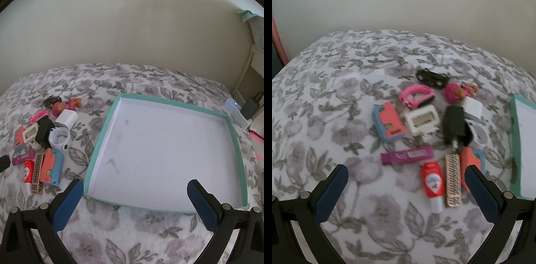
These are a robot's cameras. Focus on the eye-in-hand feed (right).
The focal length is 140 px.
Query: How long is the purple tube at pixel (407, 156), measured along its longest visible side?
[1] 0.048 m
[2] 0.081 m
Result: 2
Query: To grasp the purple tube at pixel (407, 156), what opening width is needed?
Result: 0.022 m.
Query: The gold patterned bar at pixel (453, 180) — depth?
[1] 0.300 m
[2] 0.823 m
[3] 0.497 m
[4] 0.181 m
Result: 4
